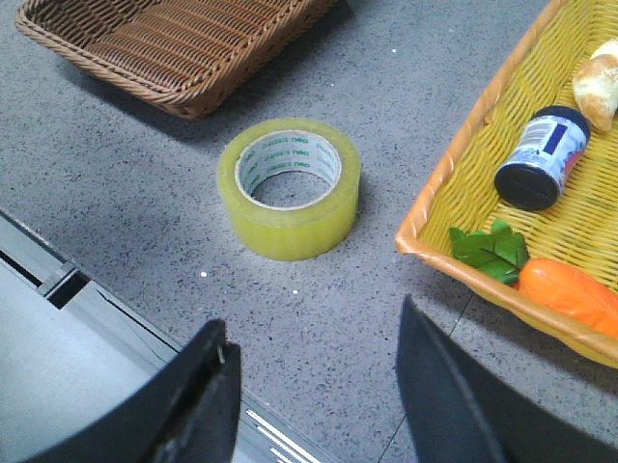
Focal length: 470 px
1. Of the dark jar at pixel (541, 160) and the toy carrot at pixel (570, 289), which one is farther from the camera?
The dark jar.
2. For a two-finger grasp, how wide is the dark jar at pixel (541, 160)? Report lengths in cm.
4.2 cm.
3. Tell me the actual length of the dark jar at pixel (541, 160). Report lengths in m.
0.088 m.
